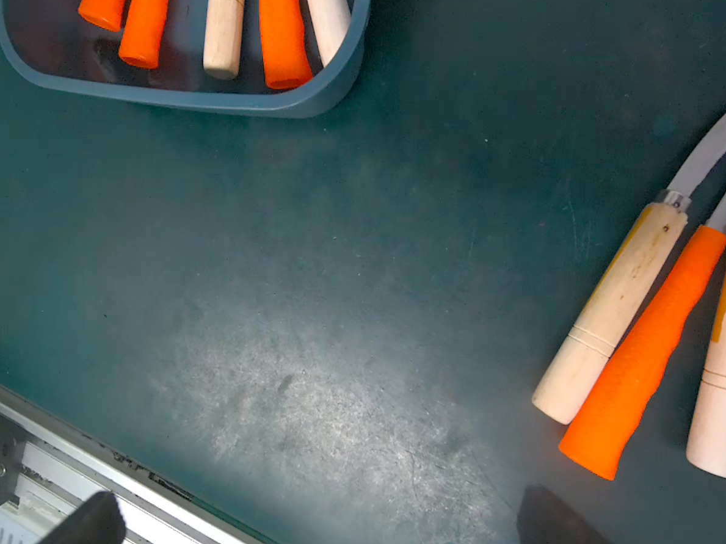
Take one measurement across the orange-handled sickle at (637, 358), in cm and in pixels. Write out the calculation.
Actual span ≈ 14.3 cm
Edges: (584, 466), (703, 225)
Apparent span = √((703 − 584)² + (466 − 225)²) = 269 px
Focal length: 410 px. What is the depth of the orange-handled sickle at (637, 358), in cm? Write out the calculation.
Distance from the camera = focal length × actual span / apparent span = 410 × 14.3 / 269 = 21.8 cm
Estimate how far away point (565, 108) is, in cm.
24.9
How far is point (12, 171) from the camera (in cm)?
35.9
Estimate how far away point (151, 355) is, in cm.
32.9
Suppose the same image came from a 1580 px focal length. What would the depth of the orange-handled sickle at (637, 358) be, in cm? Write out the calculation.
Distance from the camera = focal length × actual span / apparent span = 1580 × 14.3 / 269 = 84.0 cm
